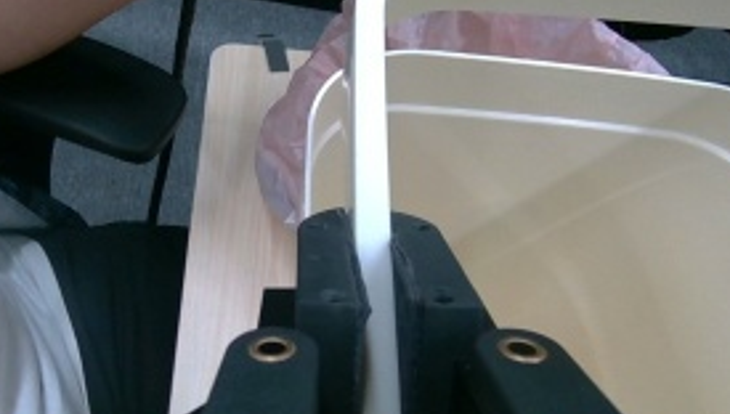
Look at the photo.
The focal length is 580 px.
Weighing the surface at (426, 99) against the surface at (67, 388) for camera distance, the nearer is the surface at (426, 99).
In camera coordinates, the surface at (415, 126) has a depth of 20.0 cm.
Taking depth into account, the surface at (354, 341) and the surface at (426, 99) are 12.9 cm apart.
